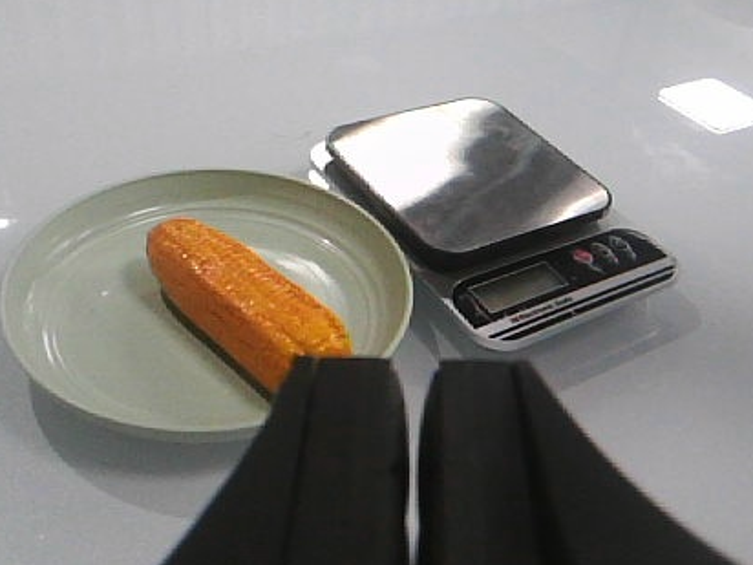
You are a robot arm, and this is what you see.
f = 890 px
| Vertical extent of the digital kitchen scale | 3.9 centimeters |
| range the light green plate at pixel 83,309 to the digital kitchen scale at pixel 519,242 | 23.2 centimeters |
